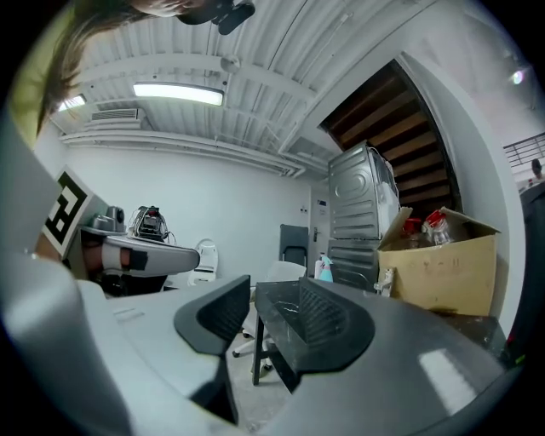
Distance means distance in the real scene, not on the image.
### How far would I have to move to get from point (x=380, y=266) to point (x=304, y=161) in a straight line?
approx 212.0 cm

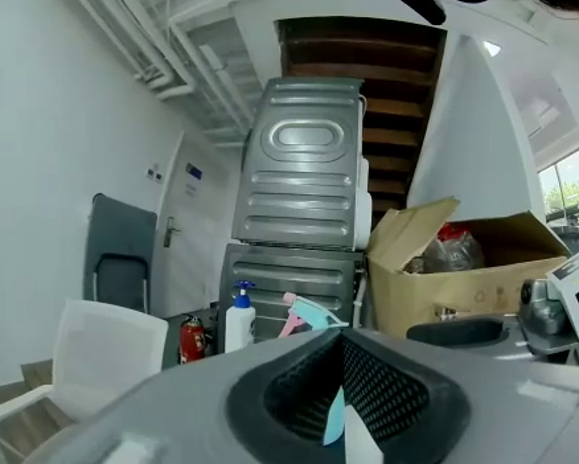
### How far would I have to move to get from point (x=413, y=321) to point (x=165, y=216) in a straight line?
approx 237.5 cm

